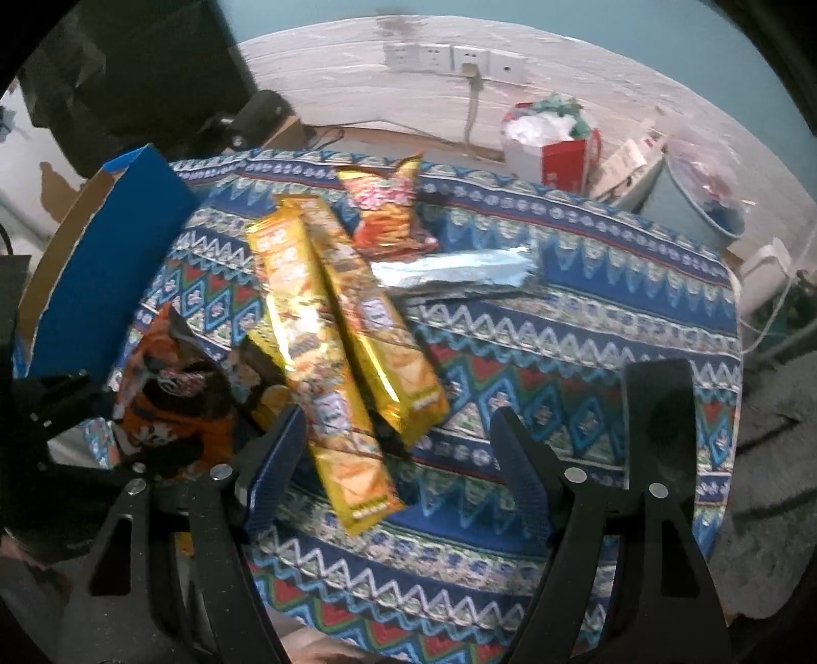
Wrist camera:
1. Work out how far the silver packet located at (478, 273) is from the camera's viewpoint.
Approx. 8.6 in
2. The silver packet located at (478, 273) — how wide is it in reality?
Approx. 1.4 in
